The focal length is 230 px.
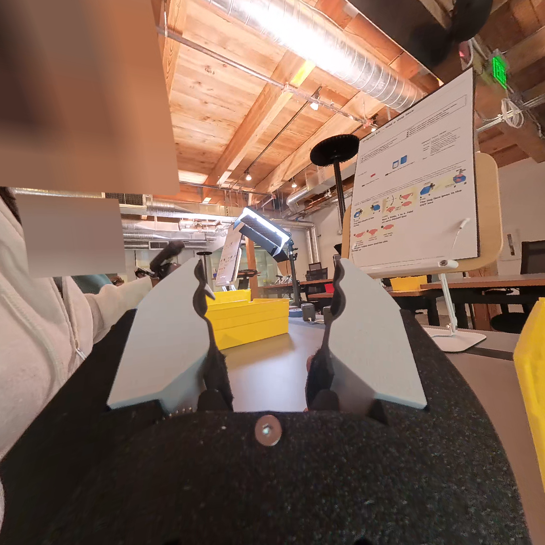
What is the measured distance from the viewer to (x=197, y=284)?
10.1 cm

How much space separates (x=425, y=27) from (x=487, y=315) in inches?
96.13

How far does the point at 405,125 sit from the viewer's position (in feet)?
1.961

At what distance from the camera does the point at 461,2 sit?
6.203 ft

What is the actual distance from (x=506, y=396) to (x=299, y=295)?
1022 mm

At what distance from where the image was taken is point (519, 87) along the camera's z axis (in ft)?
10.783

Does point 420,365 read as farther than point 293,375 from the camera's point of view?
No

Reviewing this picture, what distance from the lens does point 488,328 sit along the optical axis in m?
2.087

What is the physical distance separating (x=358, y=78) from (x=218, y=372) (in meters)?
2.766

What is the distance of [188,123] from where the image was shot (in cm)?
340.6

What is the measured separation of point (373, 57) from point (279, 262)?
2305 mm

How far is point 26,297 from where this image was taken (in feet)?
0.801

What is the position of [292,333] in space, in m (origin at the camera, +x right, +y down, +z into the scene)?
(0.059, 0.181, 0.680)

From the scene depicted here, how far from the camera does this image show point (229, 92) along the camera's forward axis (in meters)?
2.954

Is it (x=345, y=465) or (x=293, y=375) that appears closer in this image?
(x=345, y=465)

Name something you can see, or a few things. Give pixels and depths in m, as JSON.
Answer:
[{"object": "grey table", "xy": [265, 368], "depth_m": 0.413}, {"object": "instruction board", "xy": [413, 182], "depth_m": 0.533}]

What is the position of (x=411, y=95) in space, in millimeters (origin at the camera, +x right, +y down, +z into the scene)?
(1445, -1841, 2379)

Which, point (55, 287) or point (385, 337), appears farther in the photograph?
point (55, 287)
